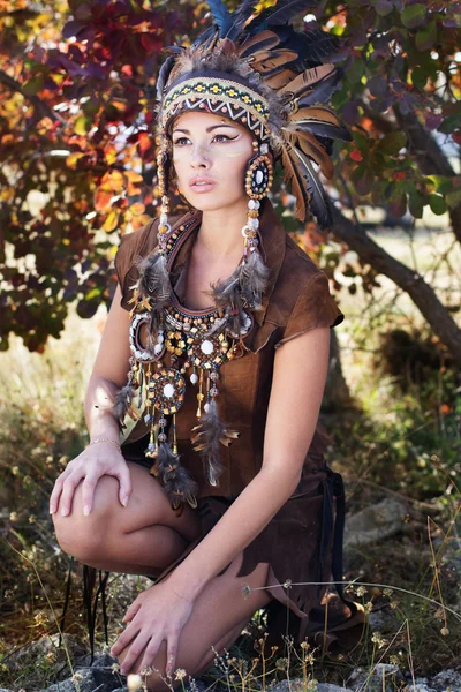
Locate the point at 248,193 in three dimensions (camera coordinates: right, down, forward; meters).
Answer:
(0.05, -0.40, 2.39)

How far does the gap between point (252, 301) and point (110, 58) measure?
1.11 metres

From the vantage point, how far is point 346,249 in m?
4.23

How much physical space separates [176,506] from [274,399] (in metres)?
0.43

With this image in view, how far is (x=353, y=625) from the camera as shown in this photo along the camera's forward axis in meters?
2.58

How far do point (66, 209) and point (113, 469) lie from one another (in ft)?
5.56

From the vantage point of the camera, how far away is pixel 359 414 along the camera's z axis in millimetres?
4453

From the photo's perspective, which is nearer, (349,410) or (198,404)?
(198,404)

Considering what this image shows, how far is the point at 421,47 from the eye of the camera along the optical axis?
8.75 feet

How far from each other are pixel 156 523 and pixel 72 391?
1.88 m

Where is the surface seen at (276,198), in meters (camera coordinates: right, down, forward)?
(0.17, -0.55, 3.43)

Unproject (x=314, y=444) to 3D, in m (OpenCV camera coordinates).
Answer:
(0.24, 0.29, 2.67)

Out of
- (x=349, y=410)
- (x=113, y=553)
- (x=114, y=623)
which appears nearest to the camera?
(x=113, y=553)

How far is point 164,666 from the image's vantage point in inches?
88.7

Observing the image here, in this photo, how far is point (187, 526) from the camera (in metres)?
2.59

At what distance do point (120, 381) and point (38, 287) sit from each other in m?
0.90

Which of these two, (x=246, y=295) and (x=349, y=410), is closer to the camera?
(x=246, y=295)

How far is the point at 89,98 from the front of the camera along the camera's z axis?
3.11 m

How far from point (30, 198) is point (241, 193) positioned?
534cm

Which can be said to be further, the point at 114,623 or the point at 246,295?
the point at 114,623

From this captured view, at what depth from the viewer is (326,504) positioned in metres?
2.64

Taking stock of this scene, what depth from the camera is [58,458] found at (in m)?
3.74

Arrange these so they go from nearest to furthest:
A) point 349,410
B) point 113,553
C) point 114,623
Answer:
point 113,553 → point 114,623 → point 349,410
